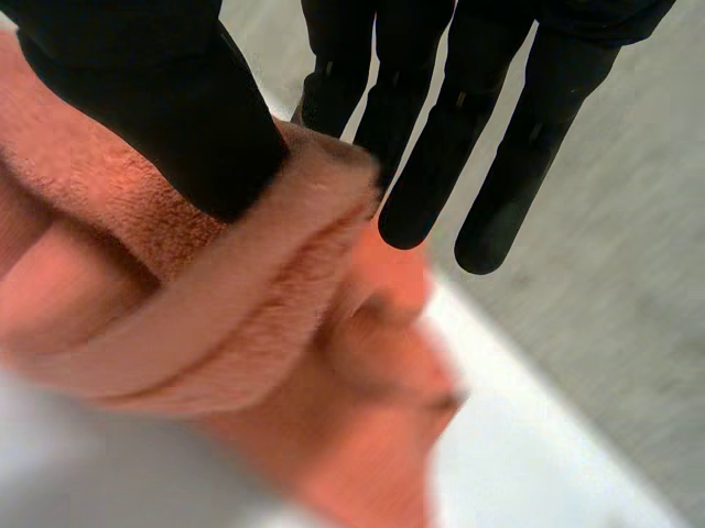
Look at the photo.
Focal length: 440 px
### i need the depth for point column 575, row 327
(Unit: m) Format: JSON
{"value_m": 0.555}

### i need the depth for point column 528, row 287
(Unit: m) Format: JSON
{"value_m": 0.579}

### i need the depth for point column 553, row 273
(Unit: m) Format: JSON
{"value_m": 0.564}

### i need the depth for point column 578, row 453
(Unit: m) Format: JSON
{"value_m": 0.460}

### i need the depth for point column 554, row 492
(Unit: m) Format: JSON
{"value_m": 0.354}

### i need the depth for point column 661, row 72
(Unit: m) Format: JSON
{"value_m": 0.499}

